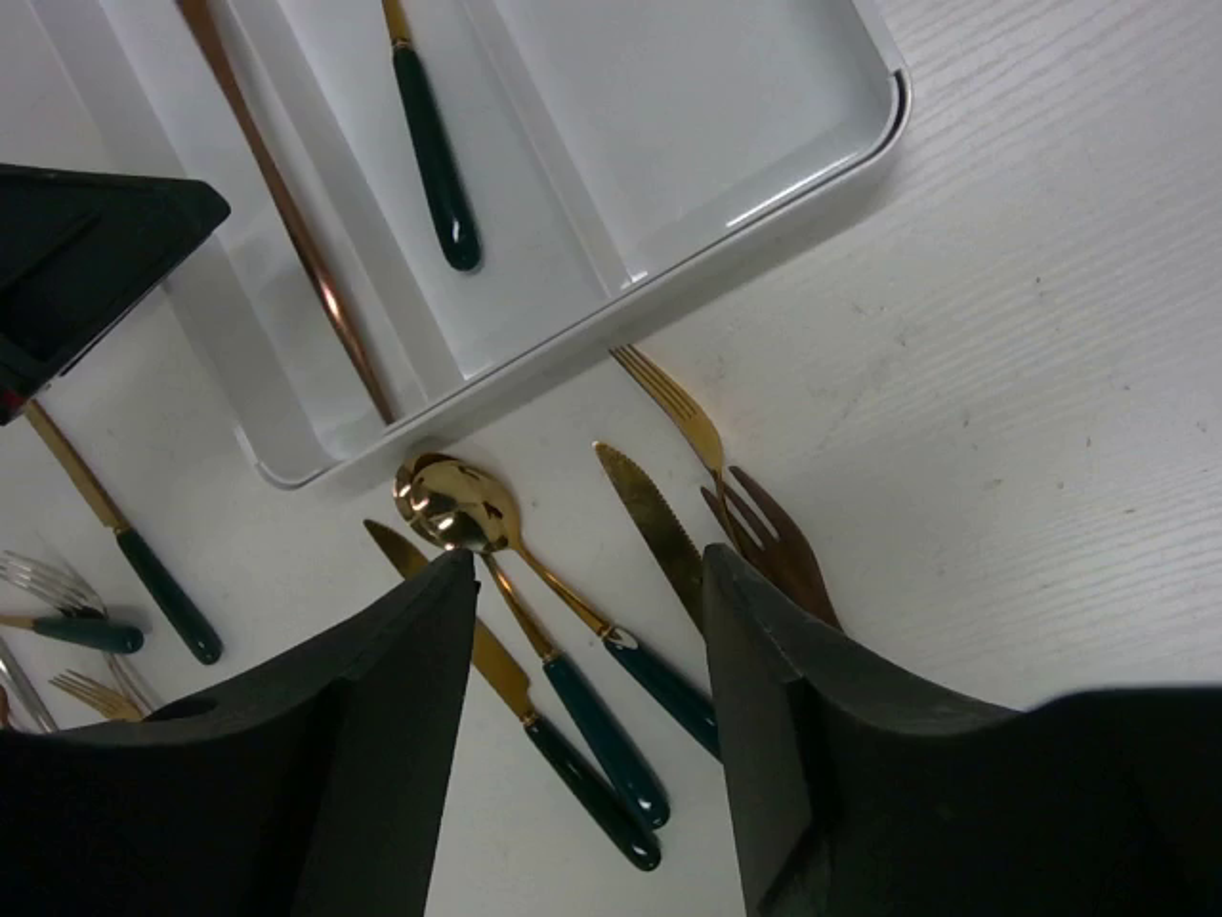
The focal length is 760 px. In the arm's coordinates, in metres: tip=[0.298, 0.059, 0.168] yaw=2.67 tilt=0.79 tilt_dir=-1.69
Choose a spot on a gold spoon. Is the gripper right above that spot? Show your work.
Gold spoon: pixel (451, 501)
Where the gripper would land: (729, 460)
Error right in the picture ≈ -0.108 m
Error up in the picture ≈ -0.018 m
Picture right, in the arm's axes = (cos(yaw), sin(yaw)) = (cos(2.67), sin(2.67)) = (-0.891, 0.454)
Picture up, in the arm's axes = (-sin(yaw), cos(yaw)) = (-0.454, -0.891)
Move = error right * picture right + error up * picture up = -0.108 * (-0.891, 0.454) + (-0.018) * (-0.454, -0.891) = (0.104, -0.033) m
New position = tip + move = (0.298, 0.059) + (0.104, -0.033) = (0.402, 0.026) m
Distance to move = sqrt(0.104^2 + (-0.033)^2) = 0.109 m
Lined up (within 0.02 m)? 0.109 >= 0.02, so no
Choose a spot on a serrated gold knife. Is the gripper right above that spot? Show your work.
Serrated gold knife: pixel (673, 549)
Where the gripper would land: (729, 460)
Error right in the picture ≈ -0.022 m
Error up in the picture ≈ -0.036 m
Picture right, in the arm's axes = (cos(yaw), sin(yaw)) = (cos(2.67), sin(2.67)) = (-0.891, 0.454)
Picture up, in the arm's axes = (-sin(yaw), cos(yaw)) = (-0.454, -0.891)
Move = error right * picture right + error up * picture up = -0.022 * (-0.891, 0.454) + (-0.036) * (-0.454, -0.891) = (0.036, 0.022) m
New position = tip + move = (0.298, 0.059) + (0.036, 0.022) = (0.334, 0.081) m
Distance to move = sqrt(0.036^2 + 0.022^2) = 0.042 m
Lined up (within 0.02 m)? 0.042 >= 0.02, so no
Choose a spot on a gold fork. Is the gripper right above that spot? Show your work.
Gold fork: pixel (79, 686)
Where the gripper would land: (729, 460)
Error right in the picture ≈ -0.369 m
Error up in the picture ≈ -0.141 m
Picture right, in the arm's axes = (cos(yaw), sin(yaw)) = (cos(2.67), sin(2.67)) = (-0.891, 0.454)
Picture up, in the arm's axes = (-sin(yaw), cos(yaw)) = (-0.454, -0.891)
Move = error right * picture right + error up * picture up = -0.369 * (-0.891, 0.454) + (-0.141) * (-0.454, -0.891) = (0.393, -0.042) m
New position = tip + move = (0.298, 0.059) + (0.393, -0.042) = (0.691, 0.017) m
Distance to move = sqrt(0.393^2 + (-0.042)^2) = 0.395 m
Lined up (within 0.02 m)? 0.395 >= 0.02, so no
